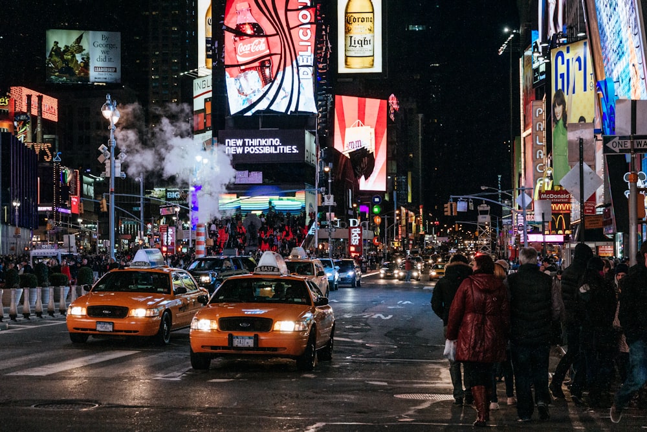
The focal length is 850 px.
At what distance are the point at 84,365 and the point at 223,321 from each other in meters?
2.30

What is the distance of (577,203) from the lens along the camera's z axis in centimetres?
5025

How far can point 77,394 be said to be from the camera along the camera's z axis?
9.95m

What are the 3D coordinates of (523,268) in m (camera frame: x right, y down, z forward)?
(2.09, 0.55, 8.85)

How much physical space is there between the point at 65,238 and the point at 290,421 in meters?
39.5

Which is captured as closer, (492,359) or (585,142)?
(492,359)

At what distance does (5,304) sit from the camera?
987 inches

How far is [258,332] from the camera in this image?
40.1 feet

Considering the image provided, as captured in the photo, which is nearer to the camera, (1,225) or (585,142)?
(585,142)

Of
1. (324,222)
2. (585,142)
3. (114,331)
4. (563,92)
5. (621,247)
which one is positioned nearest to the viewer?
(114,331)

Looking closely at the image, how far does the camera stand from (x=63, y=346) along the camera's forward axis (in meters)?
15.7

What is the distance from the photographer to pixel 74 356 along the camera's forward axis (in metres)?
14.0

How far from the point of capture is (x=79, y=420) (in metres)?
8.37

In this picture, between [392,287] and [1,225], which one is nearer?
[392,287]

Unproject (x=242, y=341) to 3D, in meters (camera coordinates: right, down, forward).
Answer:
(-1.16, 1.80, 12.13)

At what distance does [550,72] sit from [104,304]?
2456 inches

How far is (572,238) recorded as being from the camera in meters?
39.5

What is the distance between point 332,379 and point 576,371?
3.33 meters

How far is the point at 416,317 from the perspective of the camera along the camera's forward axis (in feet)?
79.6

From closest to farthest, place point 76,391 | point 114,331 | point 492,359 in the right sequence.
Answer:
point 492,359, point 76,391, point 114,331

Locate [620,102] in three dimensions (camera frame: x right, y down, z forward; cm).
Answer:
(521, -199, 1491)

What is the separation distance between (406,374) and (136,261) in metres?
13.4

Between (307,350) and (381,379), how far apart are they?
1255 mm
